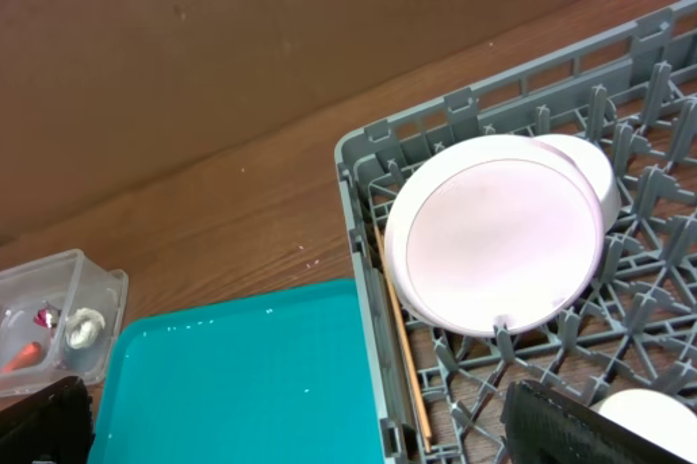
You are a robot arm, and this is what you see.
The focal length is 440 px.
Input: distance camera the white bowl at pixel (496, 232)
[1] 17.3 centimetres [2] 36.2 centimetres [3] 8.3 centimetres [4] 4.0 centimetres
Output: 2
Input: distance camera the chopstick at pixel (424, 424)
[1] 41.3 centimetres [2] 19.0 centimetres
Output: 1
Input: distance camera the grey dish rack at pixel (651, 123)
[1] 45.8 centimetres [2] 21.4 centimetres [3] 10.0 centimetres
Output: 1
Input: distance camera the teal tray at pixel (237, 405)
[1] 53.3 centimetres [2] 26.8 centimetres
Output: 1
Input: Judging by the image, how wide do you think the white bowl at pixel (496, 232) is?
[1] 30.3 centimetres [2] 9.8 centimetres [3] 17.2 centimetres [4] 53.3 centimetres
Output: 3
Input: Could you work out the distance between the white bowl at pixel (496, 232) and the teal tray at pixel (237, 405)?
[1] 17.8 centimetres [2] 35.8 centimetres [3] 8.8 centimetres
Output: 2
